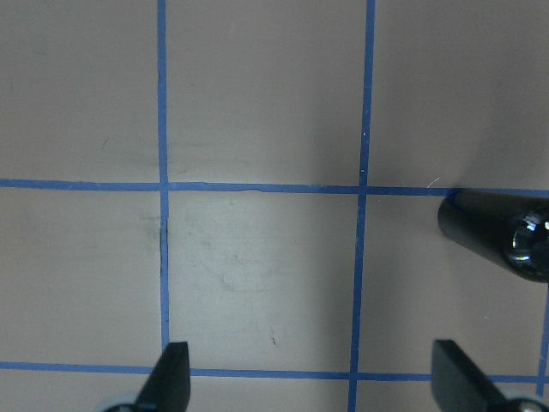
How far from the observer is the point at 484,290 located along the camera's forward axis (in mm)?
495

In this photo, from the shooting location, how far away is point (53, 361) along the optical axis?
20.19 inches

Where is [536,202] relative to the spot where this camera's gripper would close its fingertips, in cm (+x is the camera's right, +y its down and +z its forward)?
(21.1, -6.0, 18.2)

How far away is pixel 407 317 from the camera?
500 mm

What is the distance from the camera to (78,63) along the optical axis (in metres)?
0.467

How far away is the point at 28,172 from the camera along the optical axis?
0.483 meters

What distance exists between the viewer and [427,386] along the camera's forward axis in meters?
0.511

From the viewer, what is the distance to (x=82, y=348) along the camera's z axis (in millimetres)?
510

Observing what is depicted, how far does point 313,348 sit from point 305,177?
0.219m

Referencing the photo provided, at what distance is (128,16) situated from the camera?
0.460 metres

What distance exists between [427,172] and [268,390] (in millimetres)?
341

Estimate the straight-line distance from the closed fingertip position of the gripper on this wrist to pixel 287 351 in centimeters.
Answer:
37.0

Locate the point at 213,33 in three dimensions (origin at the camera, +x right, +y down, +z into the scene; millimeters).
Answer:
(-76, -200, 461)

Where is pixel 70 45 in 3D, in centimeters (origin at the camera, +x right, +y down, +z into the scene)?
(-24.4, -18.7, 46.4)

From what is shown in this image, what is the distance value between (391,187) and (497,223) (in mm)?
145

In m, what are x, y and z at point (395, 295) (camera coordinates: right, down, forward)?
(0.146, 0.113, 0.497)

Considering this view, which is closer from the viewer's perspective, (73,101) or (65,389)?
(73,101)

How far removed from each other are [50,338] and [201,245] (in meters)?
0.233

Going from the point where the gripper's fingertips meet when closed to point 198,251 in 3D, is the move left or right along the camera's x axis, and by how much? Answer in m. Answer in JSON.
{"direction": "left", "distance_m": 0.111}

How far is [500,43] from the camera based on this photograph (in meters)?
0.458

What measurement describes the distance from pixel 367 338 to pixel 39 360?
425 mm

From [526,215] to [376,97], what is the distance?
0.700ft

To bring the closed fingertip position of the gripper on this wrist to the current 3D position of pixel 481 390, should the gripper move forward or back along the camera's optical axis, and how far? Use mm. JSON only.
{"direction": "back", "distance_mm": 50}

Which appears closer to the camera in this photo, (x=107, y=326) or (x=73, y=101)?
(x=73, y=101)
